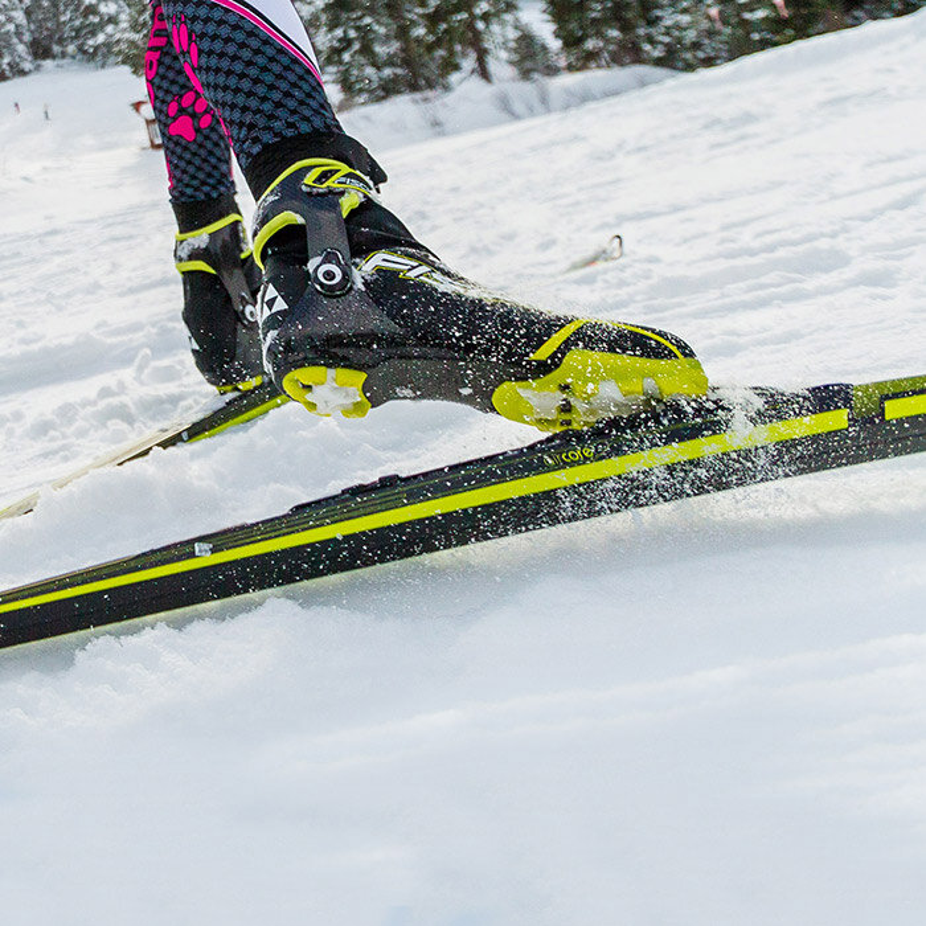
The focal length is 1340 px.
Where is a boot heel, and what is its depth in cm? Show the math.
Location: (328, 390)
Endpoints: (283, 380), (368, 400)
Size in the image = √((368 − 283)² + (400 − 380)²) = 87 px
Physical size ≈ 5.5 cm
Depth = focal length × physical size ÷ size in the image = 1340 × 5.5 ÷ 87 = 84.7 cm
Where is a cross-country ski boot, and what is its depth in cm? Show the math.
Location: (429, 320)
Endpoints: (254, 249), (703, 392)
Size in the image = √((703 − 254)² + (392 − 249)²) = 471 px
Physical size ≈ 29.7 cm
Depth = focal length × physical size ÷ size in the image = 1340 × 29.7 ÷ 471 = 84.5 cm
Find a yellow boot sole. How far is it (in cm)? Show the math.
Location: (595, 389)
Endpoints: (495, 405), (701, 373)
Size in the image = √((701 − 495)² + (405 − 373)²) = 208 px
Physical size ≈ 13.2 cm
Depth = focal length × physical size ÷ size in the image = 1340 × 13.2 ÷ 208 = 85.0 cm
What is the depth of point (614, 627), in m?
0.735
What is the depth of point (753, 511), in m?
0.818
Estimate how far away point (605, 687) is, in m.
0.694
